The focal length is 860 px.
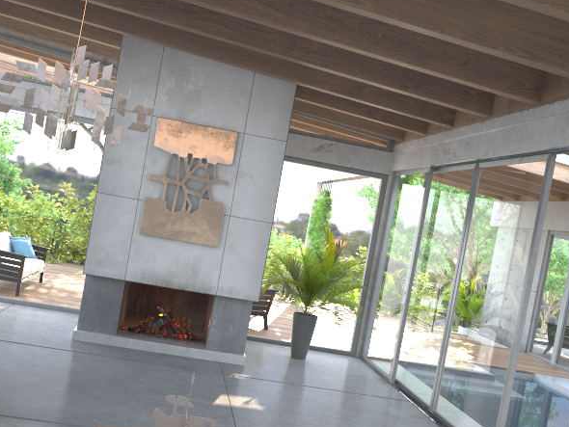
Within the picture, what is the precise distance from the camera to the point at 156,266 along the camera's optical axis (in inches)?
389

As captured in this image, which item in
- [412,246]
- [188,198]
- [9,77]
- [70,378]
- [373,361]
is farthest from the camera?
[373,361]

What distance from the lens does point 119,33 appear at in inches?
404

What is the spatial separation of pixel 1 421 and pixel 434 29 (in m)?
4.13

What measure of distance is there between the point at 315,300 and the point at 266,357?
1.11 m

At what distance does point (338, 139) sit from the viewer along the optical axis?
12251 millimetres

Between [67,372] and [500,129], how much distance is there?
4.72m

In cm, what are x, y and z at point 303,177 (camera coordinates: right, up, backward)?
(27, 50, -1224)

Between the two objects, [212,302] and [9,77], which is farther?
[212,302]

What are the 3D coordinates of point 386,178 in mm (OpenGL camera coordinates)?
(1467, 497, -12348)

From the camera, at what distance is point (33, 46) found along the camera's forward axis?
11742 millimetres

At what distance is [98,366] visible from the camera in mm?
8540

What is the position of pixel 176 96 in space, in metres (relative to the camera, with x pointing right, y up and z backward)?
(-1.24, 1.33, -9.89)

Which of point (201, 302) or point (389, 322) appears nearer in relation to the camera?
point (389, 322)

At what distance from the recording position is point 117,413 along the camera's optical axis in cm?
683

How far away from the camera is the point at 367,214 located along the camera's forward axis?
12.4 meters

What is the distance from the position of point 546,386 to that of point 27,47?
909 cm

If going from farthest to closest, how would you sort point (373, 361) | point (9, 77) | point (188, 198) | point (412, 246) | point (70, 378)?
point (373, 361), point (412, 246), point (188, 198), point (70, 378), point (9, 77)

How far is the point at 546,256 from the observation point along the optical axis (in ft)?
54.7

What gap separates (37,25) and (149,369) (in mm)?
4366

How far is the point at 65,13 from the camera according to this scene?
9.14 metres

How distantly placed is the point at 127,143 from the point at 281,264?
3330 millimetres

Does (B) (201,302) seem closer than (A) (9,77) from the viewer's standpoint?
No
